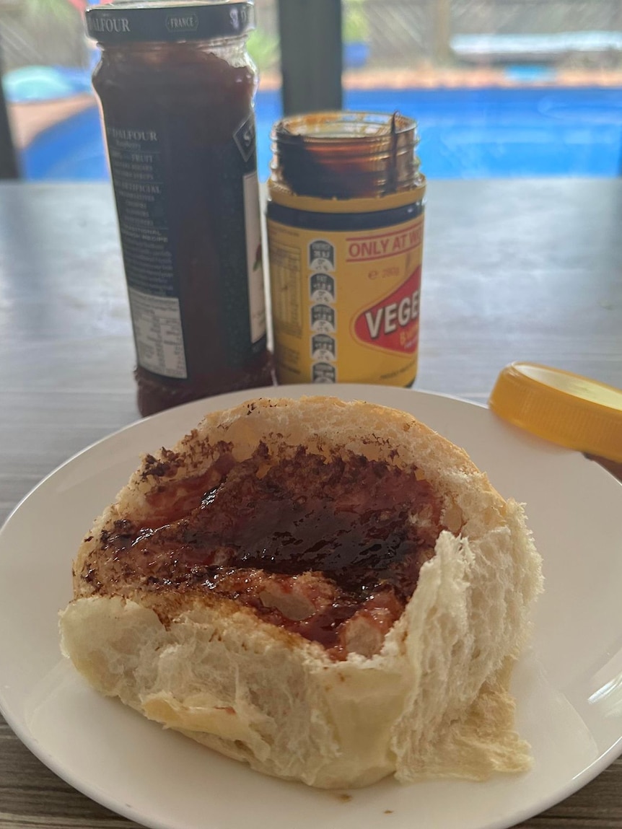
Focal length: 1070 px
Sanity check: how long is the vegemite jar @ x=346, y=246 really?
10 cm

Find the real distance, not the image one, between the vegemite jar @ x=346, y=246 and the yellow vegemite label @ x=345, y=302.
2 cm

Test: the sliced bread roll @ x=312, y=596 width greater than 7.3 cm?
yes

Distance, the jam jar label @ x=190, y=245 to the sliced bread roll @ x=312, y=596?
15 cm

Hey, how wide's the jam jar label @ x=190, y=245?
5 cm

